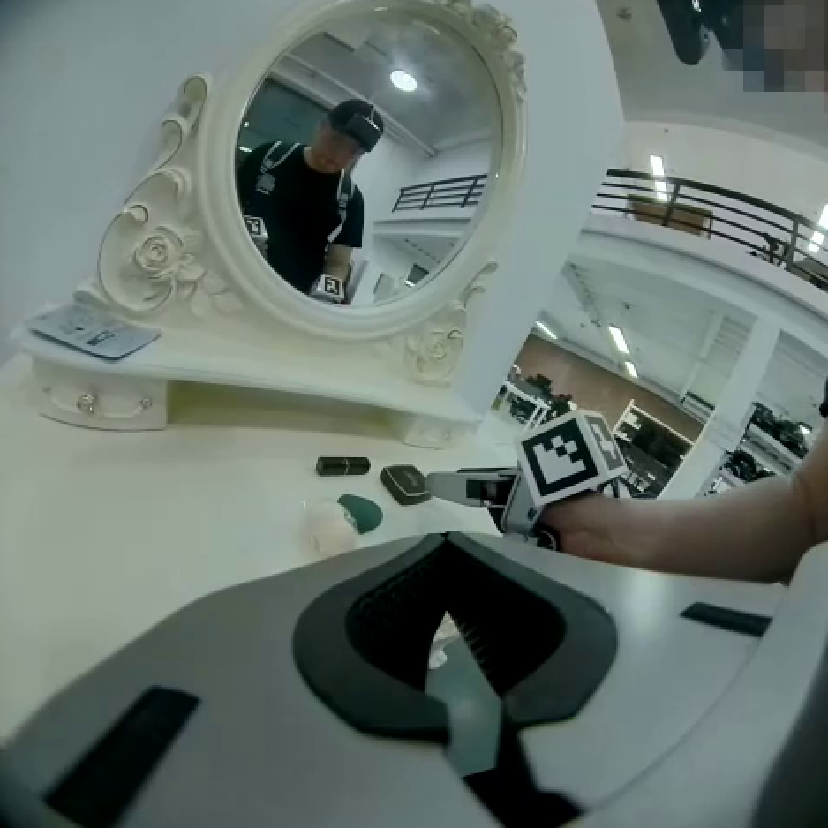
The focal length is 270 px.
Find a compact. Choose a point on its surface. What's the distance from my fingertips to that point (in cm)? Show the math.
Where the fingertips would meet: at (455, 532), depth ≈ 11.0 cm
Compact: at (405, 486), depth ≈ 36.8 cm
Forward = object depth - fingertip depth = 36.8 - 11.0 = 25.8 cm
Right of the fingertips ≈ -5.3 cm
Down from the fingertips ≈ 5.5 cm
Total distance = √(forward² + right² + down²) = √(25.8² + (-5.3)² + 5.5²) = 26.9 cm
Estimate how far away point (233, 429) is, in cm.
31.8
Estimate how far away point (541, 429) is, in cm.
22.5
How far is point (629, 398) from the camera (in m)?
4.19
